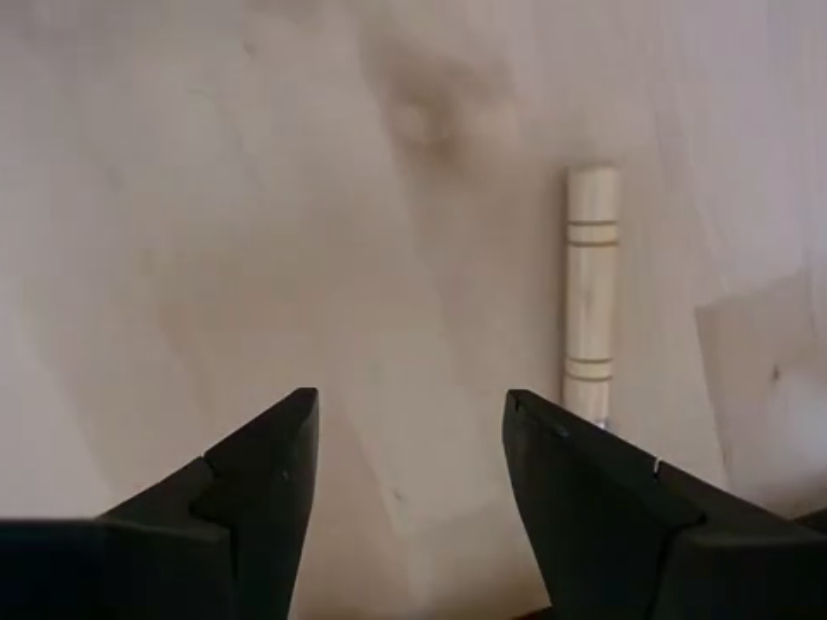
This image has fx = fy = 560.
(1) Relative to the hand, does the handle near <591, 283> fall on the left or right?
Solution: Right
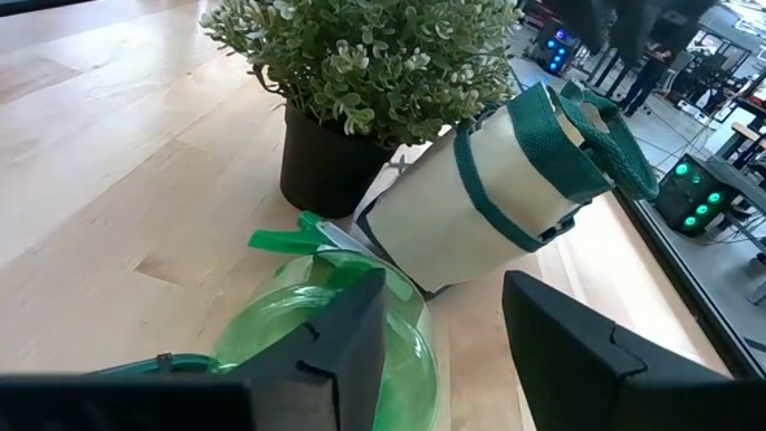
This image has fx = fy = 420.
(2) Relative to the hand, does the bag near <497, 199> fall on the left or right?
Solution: Right
